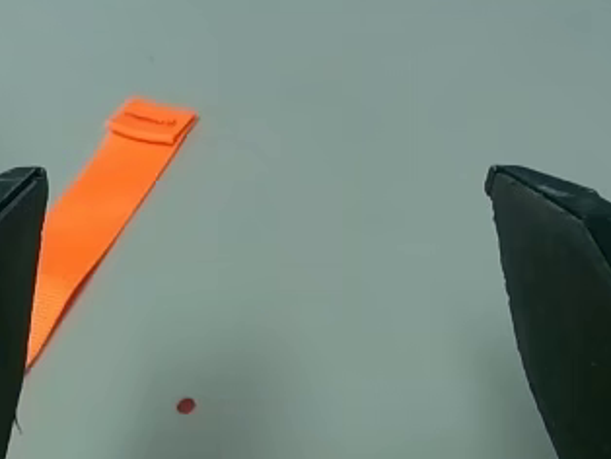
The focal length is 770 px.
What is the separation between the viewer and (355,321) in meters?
0.197

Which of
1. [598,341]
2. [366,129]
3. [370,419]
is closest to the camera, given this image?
[598,341]

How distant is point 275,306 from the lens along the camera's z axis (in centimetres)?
20.1

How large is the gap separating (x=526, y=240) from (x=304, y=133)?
0.139 m

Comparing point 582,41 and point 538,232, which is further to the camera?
point 582,41

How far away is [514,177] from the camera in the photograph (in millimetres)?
123

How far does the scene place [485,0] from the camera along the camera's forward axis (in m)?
0.303

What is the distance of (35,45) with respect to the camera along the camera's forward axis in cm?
29.4

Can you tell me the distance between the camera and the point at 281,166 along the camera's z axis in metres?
0.239

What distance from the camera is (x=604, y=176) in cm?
23.2

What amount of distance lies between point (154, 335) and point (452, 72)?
0.466 feet

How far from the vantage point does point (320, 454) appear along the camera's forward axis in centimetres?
17.3

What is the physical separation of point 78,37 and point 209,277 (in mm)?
143

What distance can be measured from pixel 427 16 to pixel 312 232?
0.403 feet

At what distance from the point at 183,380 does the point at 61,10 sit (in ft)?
0.644

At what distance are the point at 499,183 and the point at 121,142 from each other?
0.155 metres

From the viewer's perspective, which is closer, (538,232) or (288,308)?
(538,232)

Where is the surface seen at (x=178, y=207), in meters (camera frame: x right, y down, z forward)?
(-0.038, -0.007, 0.227)

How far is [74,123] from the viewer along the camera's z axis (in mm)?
259

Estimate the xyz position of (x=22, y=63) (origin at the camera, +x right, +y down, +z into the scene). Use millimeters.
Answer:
(-111, -65, 285)

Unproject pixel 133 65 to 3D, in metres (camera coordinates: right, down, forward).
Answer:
(-0.065, -0.062, 0.282)

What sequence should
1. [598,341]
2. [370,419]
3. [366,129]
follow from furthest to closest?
[366,129]
[370,419]
[598,341]
